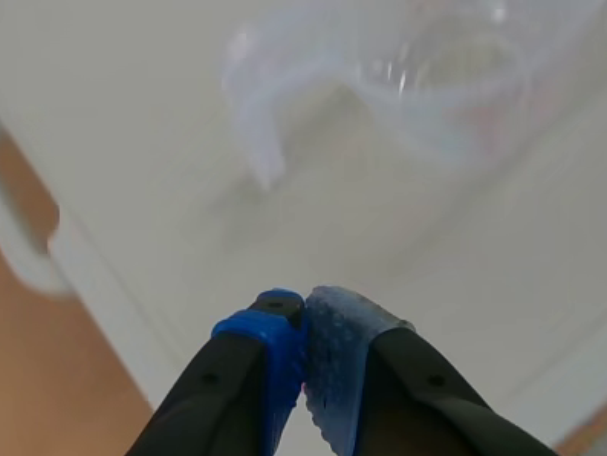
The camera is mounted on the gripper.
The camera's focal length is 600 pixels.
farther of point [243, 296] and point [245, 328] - Point [243, 296]
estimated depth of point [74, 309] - 544 mm
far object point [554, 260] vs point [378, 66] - Point [378, 66]
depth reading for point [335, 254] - 258 mm
